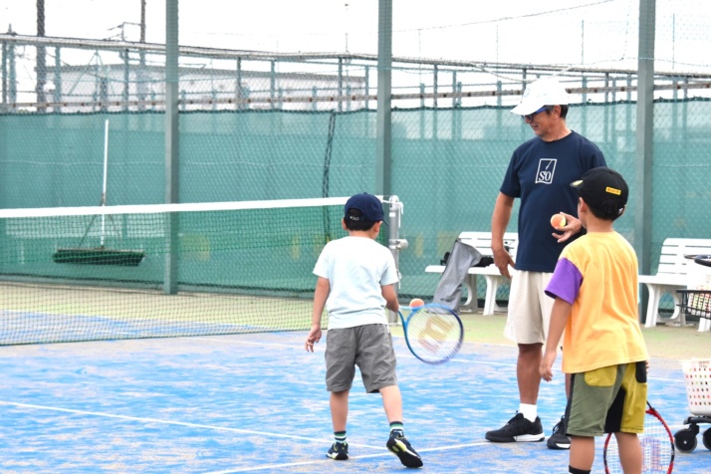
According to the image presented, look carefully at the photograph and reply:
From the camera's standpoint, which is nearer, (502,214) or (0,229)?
(502,214)

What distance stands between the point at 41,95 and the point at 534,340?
20004mm

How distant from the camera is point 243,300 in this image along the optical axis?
80.0 ft

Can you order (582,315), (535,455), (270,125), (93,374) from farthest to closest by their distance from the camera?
(270,125) > (93,374) > (535,455) > (582,315)

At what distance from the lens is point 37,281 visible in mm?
27280

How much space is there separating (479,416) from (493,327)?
26.6ft

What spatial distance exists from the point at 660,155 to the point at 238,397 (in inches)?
327

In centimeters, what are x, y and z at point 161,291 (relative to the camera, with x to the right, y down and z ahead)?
(-229, 64, 2545)

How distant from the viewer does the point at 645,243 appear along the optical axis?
65.5ft

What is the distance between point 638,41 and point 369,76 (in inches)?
288

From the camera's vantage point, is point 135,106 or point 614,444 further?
point 135,106

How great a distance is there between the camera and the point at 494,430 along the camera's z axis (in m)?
10.8

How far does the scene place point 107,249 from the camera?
86.9ft

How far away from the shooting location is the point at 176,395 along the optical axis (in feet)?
42.7

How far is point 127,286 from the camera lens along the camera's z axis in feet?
85.3

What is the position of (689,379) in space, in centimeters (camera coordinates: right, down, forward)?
(161, 69, 1036)

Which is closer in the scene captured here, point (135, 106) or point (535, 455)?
point (535, 455)

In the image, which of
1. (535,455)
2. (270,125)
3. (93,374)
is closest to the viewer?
(535,455)

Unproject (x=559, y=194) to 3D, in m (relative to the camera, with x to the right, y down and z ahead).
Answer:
(0.99, -0.20, 10.39)

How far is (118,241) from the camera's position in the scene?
26475 mm

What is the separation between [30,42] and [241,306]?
288 inches

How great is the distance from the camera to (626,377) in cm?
808

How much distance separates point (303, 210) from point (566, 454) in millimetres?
14219
